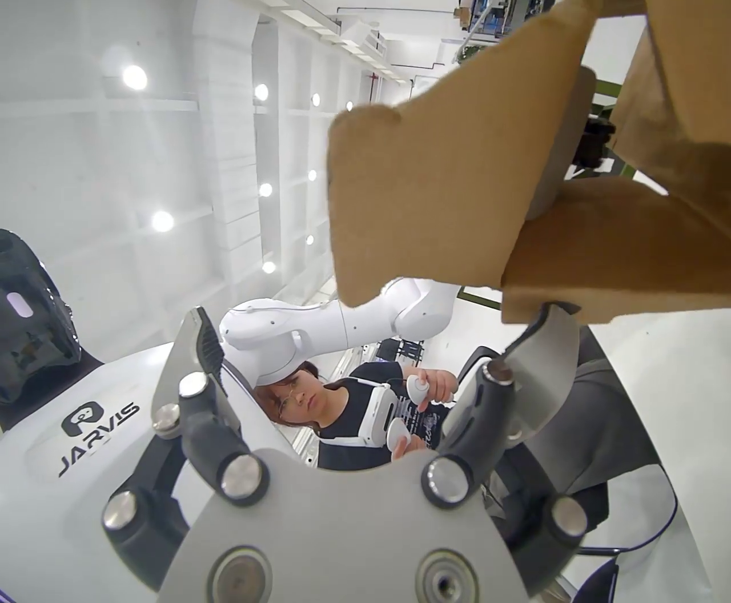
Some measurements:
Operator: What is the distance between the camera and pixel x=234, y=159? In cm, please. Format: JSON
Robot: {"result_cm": 377.7}
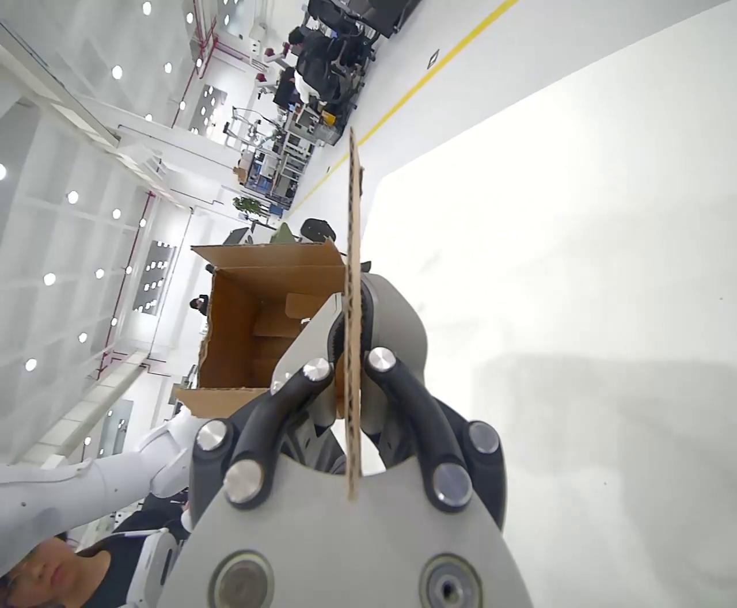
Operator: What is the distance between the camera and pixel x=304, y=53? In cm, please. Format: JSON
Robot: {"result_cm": 269.8}
